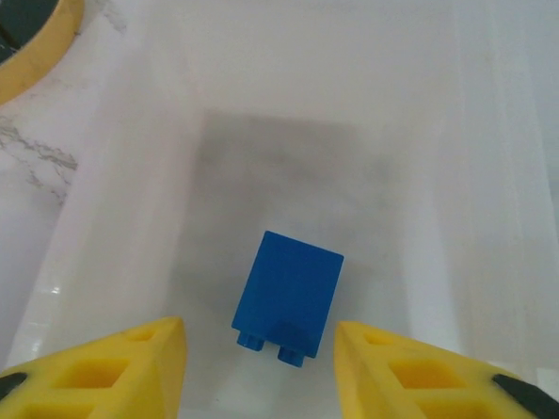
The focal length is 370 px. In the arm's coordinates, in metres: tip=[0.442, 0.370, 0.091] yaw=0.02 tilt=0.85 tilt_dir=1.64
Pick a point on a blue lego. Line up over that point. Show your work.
Blue lego: at (290, 287)
Going straight down, the gripper lands at: (267, 345)
Offset right in the image ≈ 0.008 m
Offset up in the image ≈ 0.020 m
Image right, in the arm's axes = (cos(yaw), sin(yaw)) = (cos(0.02), sin(0.02)) = (1.000, 0.020)
Image up, in the arm's axes = (-sin(yaw), cos(yaw)) = (-0.020, 1.000)
Move = offset right × image right + offset up × image up = 0.008 × (1.000, 0.020) + 0.020 × (-0.020, 1.000) = (0.008, 0.020) m
Target = tip + move = (0.442, 0.370) + (0.008, 0.020) = (0.450, 0.390) m
Distance to move = √(0.008² + 0.020²) = 0.022 m
Lined up before the move (within 0.02 m)? 0.022 ≥ 0.02, so no
